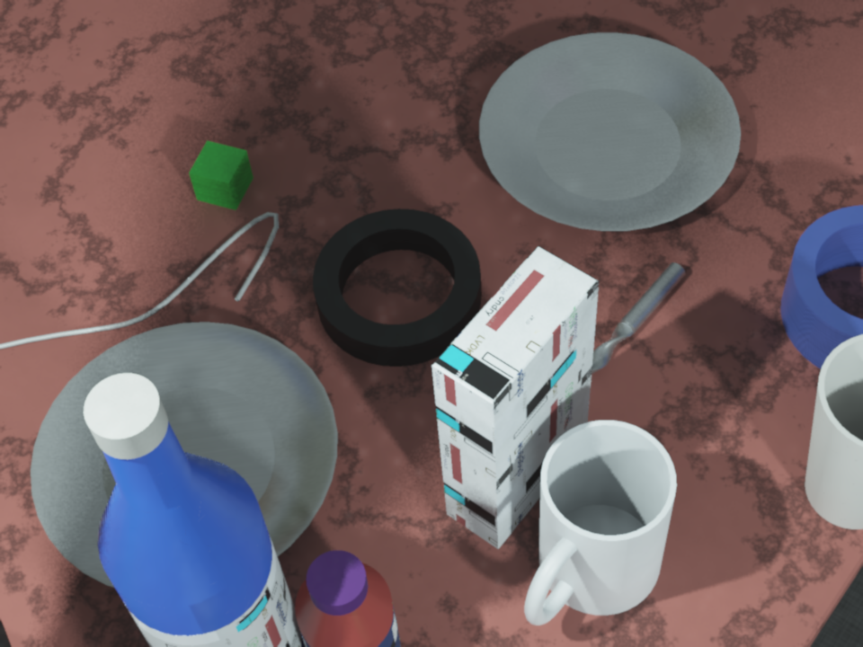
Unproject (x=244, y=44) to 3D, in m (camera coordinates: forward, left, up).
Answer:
(1.089, 0.141, 0.211)

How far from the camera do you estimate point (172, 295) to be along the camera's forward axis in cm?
96.2

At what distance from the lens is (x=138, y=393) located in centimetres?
57.2

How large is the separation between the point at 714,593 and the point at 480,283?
24.7cm

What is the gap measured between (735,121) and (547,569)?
39.2cm

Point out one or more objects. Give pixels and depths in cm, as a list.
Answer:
- plate (609, 131): 101.8 cm

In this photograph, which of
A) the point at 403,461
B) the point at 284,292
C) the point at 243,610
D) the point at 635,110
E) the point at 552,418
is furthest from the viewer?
the point at 635,110

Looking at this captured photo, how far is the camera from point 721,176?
0.970m

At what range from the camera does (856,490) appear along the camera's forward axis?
79.7cm

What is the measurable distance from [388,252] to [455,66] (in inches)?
6.90

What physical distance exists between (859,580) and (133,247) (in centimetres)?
118.3

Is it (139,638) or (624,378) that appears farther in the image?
(624,378)

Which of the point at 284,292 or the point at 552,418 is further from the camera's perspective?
the point at 284,292

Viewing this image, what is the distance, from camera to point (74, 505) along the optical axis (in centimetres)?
87.0

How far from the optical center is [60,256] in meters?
0.988

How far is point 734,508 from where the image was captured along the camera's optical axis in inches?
33.83

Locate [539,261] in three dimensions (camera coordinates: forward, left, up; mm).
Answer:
(752, -57, 32)

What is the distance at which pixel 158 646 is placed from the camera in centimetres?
70.2
